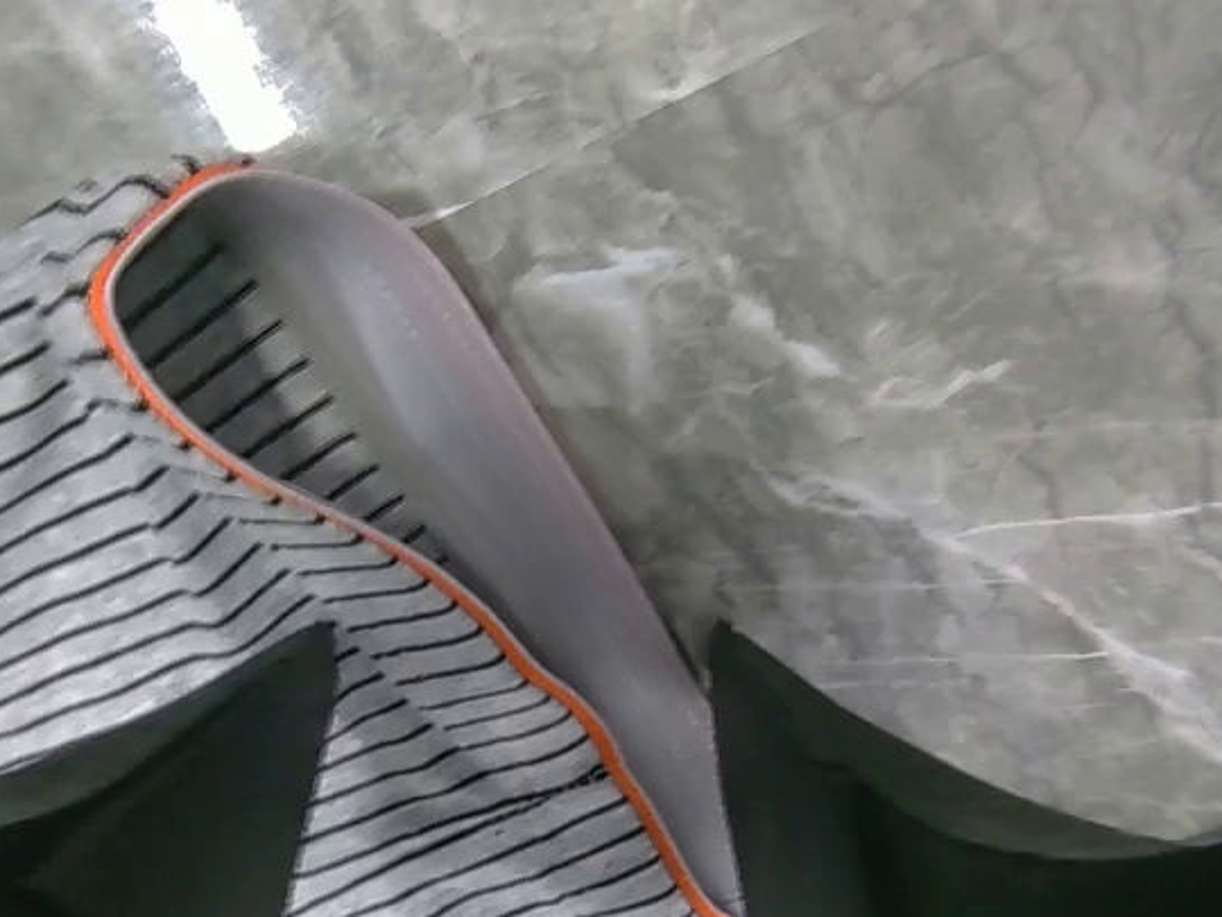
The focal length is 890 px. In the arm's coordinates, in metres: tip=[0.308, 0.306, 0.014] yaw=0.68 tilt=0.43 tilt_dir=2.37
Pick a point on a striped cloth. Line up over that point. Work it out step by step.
Striped cloth: pixel (37, 564)
Spot straight below the gripper: (516, 649)
Offset right in the image: about -0.081 m
Offset up in the image: about 0.013 m
Image right, in the arm's axes = (cos(yaw), sin(yaw)) = (cos(0.68), sin(0.68)) = (0.778, 0.629)
Image up, in the arm's axes = (-sin(yaw), cos(yaw)) = (-0.629, 0.778)
Move = offset right * image right + offset up * image up = -0.081 * (0.778, 0.629) + 0.013 * (-0.629, 0.778) = (-0.071, -0.041) m
Goal = tip + move = (0.308, 0.306) + (-0.071, -0.041) = (0.237, 0.265) m
Length of the move = sqrt((-0.071)^2 + (-0.041)^2) = 0.082 m
Lined up to begin with (within 0.02 m)? 0.082 >= 0.02, so no
